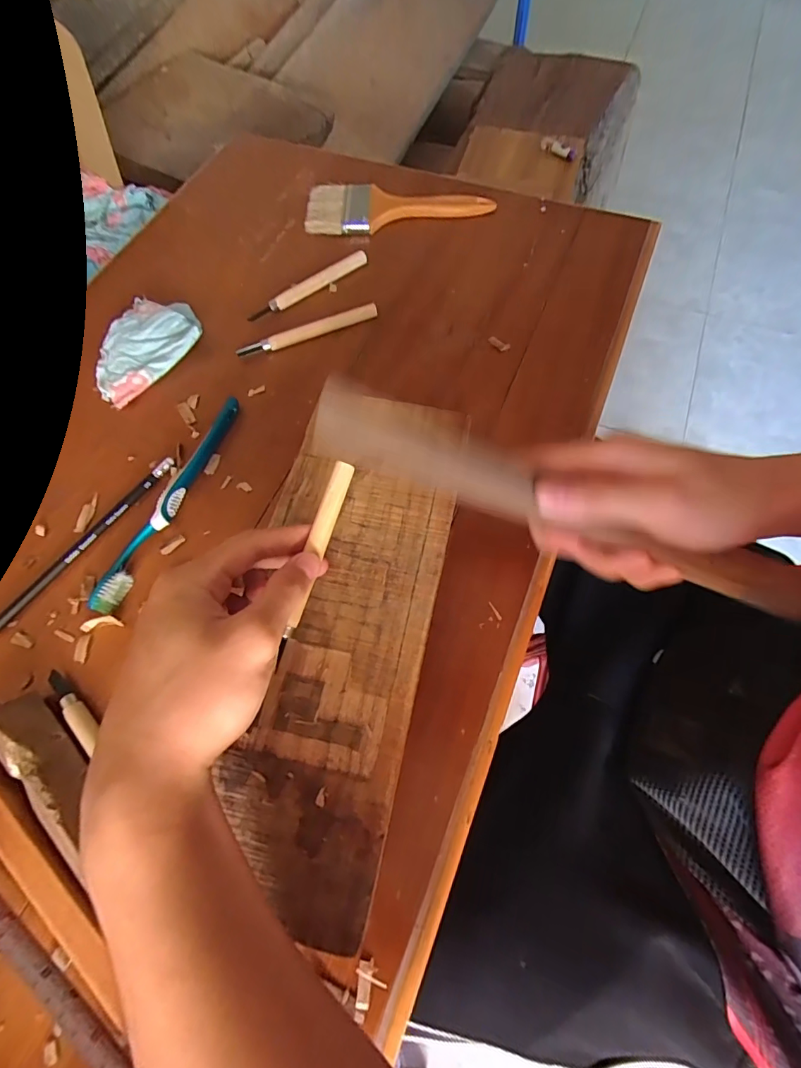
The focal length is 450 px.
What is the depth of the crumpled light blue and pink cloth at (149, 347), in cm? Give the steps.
Opposite edges: (100, 396), (190, 306)
Actual span parallel to the image plane ≈ 11.2 cm
Span in the image = √((190 − 100)² + (396 − 306)²) = 127 px
Depth = focal length × actual span / span in the image = 450 × 11.2 / 127 = 39.7 cm
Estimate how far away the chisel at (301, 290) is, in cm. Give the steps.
Opposite edges: (249, 319), (367, 255)
Actual span parallel to the image plane ≈ 12.7 cm
Span in the image = √((367 − 249)² + (319 − 255)²) = 134 px
Depth = focal length × actual span / span in the image = 450 × 12.7 / 134 = 42.6 cm
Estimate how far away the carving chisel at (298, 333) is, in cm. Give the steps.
Opposite edges: (238, 355), (377, 308)
Actual span parallel to the image plane ≈ 13.0 cm
Span in the image = √((377 − 238)² + (355 − 308)²) = 147 px
Depth = focal length × actual span / span in the image = 450 × 13.0 / 147 = 39.8 cm
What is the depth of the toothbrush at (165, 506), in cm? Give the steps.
Opposite edges: (237, 400), (96, 613)
Actual span parallel to the image plane ≈ 19.3 cm
Span in the image = √((237 − 96)² + (613 − 400)²) = 255 px
Depth = focal length × actual span / span in the image = 450 × 19.3 / 255 = 34.1 cm
